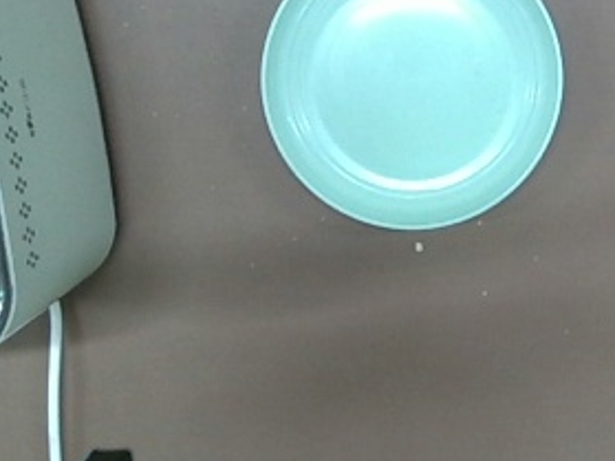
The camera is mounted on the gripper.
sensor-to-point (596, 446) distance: 24.5 inches
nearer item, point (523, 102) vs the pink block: not in the image
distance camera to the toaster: 19.0 inches
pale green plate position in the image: (411, 78)
